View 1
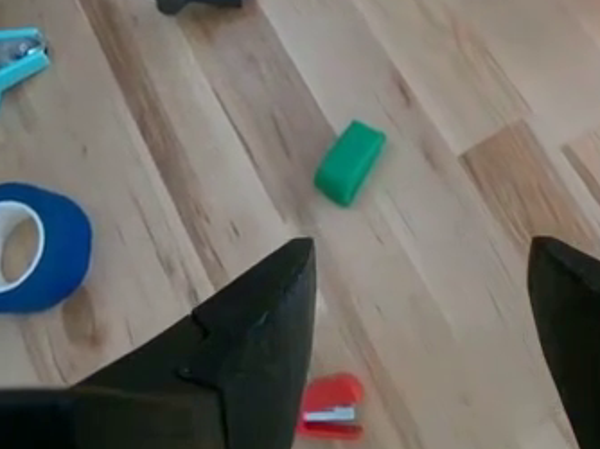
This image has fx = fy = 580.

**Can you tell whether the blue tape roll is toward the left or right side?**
Left.

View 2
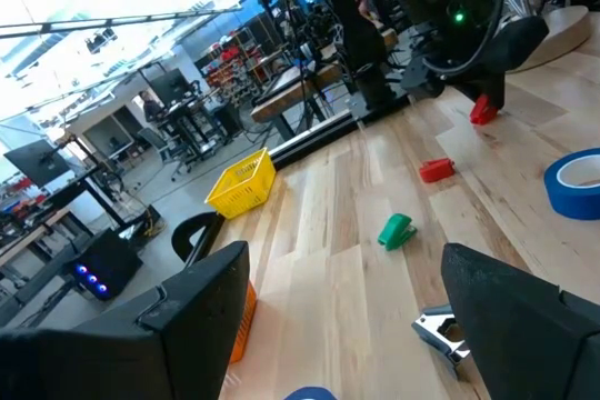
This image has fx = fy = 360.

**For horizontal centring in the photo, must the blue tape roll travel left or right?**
Left.

